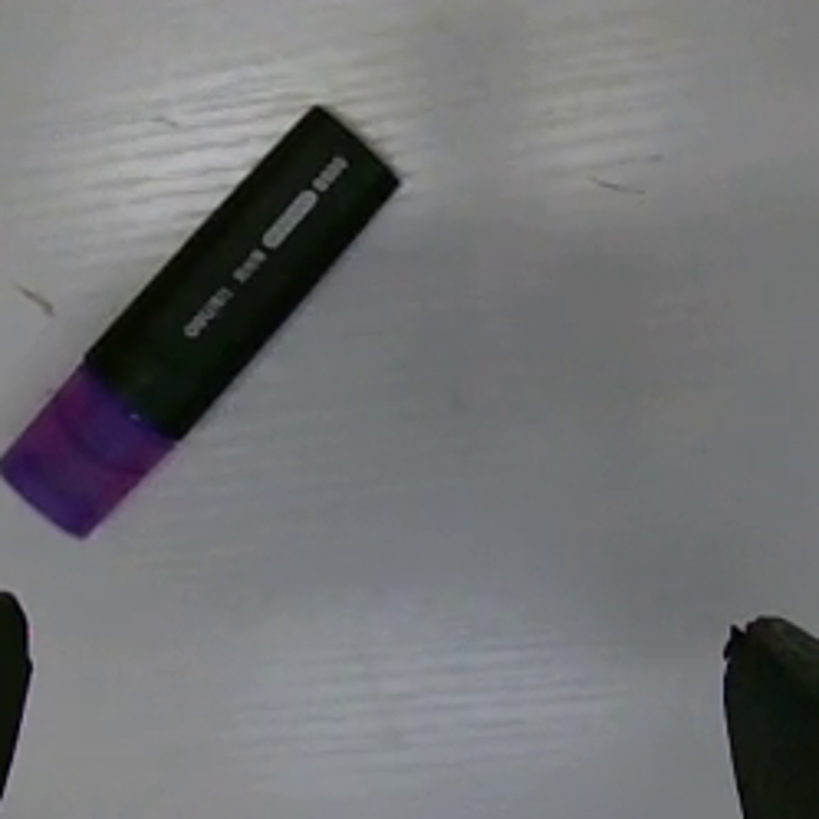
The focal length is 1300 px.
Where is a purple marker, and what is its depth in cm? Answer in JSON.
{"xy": [212, 307], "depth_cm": 26.7}
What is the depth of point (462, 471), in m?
0.290
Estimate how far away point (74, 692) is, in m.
0.308
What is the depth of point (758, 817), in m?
0.137
